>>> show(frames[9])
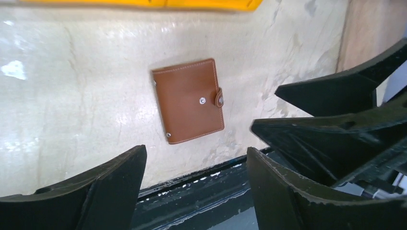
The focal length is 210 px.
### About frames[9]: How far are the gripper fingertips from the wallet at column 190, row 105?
0.132 m

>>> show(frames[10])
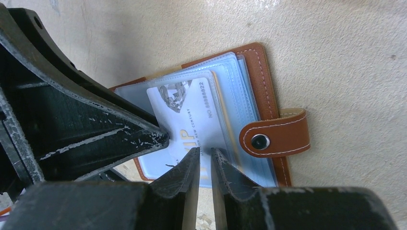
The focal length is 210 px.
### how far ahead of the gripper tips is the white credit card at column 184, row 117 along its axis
0.021 m

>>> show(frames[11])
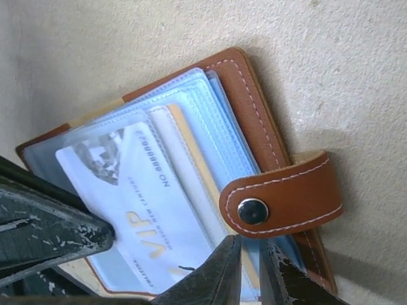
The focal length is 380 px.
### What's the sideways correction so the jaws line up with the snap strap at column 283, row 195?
Right: 0.011 m

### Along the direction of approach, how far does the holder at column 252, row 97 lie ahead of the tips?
0.024 m

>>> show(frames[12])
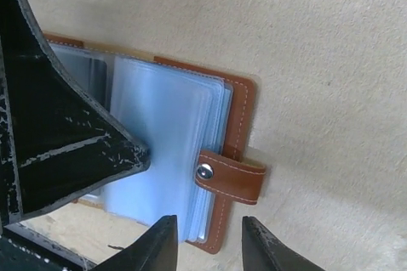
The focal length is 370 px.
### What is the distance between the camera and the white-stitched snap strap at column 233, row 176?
0.188 m

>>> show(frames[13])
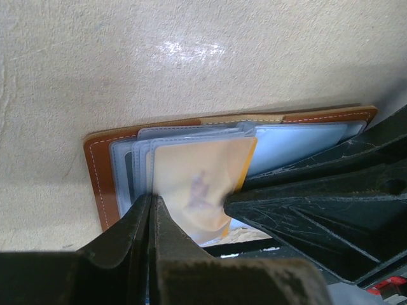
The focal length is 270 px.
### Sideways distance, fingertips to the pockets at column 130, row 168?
Left: 0.009 m

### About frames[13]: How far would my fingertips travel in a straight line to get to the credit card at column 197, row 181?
0.027 m

